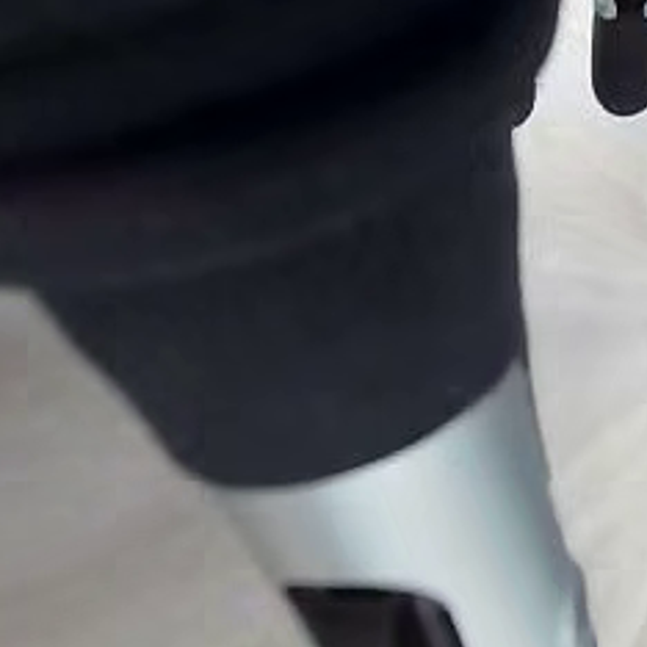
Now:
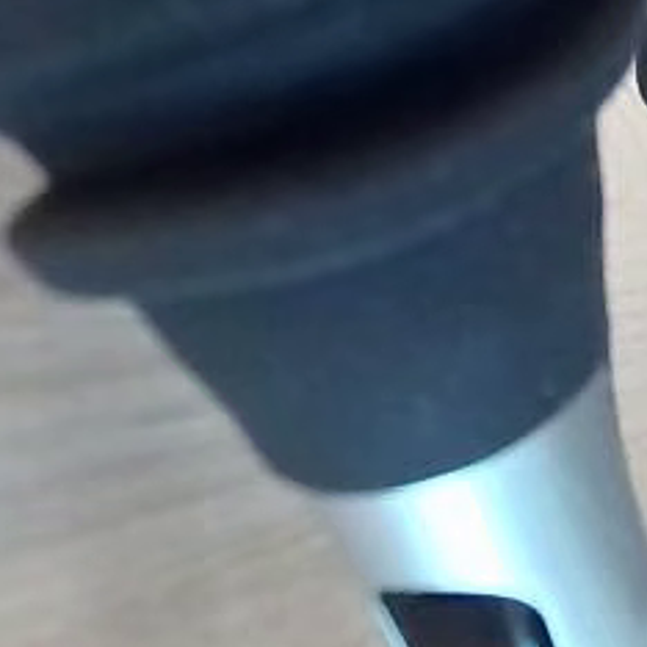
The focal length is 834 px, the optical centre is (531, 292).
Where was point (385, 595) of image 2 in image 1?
on the gripper
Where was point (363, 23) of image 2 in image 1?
on the gripper
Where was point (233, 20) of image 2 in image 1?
on the gripper
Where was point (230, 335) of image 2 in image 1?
on the gripper
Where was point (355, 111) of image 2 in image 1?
on the gripper
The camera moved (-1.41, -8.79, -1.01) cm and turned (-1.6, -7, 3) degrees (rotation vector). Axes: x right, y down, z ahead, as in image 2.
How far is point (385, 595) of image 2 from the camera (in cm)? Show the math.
Same point in image 1: it moves with the camera, so can't triangulate
Depth ≈ 6.6 cm
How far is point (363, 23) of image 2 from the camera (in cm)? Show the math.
Same point in image 1: it moves with the camera, so can't triangulate
Depth ≈ 4.6 cm
